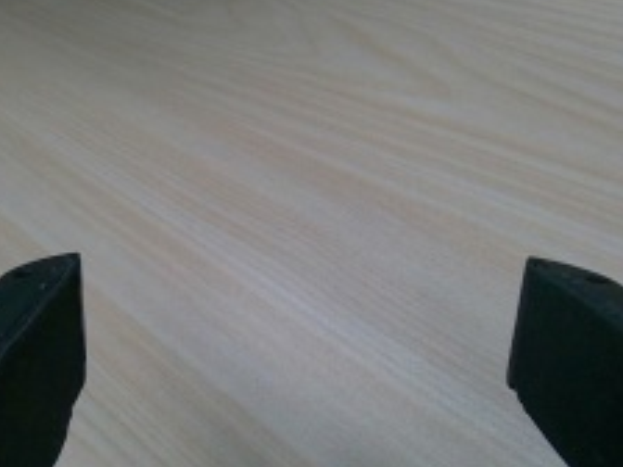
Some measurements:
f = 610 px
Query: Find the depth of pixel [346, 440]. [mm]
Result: 145
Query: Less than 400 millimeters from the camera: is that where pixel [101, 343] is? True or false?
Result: True
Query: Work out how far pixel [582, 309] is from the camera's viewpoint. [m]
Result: 0.085
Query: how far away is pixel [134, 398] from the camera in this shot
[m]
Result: 0.155
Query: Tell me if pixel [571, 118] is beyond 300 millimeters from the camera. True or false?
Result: False
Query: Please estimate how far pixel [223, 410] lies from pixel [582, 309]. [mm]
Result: 95
